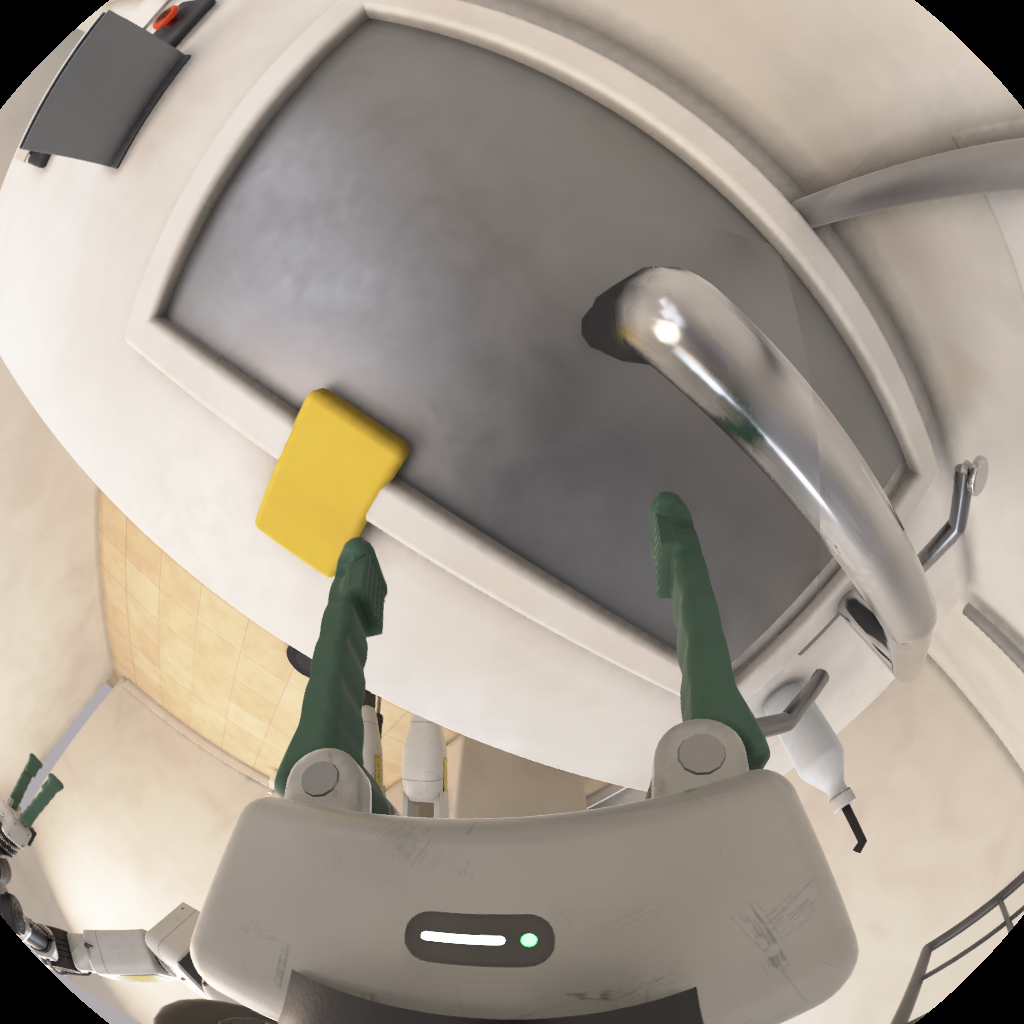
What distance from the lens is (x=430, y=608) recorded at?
0.35 metres

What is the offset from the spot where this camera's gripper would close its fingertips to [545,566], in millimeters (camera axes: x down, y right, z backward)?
(31, 28, -152)

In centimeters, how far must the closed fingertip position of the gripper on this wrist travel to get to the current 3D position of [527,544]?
14.5

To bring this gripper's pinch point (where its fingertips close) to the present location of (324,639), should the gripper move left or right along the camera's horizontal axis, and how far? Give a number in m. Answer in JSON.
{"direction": "left", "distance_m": 0.061}

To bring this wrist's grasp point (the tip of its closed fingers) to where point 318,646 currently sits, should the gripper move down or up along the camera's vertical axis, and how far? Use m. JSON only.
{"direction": "down", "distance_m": 0.027}

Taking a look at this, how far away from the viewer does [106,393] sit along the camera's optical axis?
10.19 inches

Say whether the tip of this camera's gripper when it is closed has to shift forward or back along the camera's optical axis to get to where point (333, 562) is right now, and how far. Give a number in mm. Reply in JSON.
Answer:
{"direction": "forward", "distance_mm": 127}

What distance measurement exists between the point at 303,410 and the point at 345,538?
0.11m

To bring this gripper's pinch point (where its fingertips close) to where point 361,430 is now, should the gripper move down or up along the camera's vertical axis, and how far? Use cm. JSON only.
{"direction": "up", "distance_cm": 7.3}

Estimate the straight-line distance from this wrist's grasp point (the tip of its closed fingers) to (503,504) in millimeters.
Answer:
132

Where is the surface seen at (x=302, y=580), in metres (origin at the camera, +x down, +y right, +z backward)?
(0.067, -0.206, -0.344)

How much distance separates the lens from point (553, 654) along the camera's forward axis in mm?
376

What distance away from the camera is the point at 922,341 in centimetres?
20.6

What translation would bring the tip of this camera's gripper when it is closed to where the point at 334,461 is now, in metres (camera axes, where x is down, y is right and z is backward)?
(-0.053, -0.131, -0.093)

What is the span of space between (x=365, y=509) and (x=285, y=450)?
0.263 ft

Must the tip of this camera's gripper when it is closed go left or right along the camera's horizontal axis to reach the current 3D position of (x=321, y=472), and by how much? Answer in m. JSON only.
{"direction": "left", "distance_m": 0.144}

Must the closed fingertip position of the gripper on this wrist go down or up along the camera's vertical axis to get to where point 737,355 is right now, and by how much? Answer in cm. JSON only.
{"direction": "up", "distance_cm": 6.1}

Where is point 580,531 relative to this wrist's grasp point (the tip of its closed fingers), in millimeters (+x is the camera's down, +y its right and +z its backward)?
(0, 56, -139)

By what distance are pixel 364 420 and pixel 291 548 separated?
13.1 cm

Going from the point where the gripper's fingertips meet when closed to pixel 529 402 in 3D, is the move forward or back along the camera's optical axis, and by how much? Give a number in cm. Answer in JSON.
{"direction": "forward", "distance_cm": 9.9}
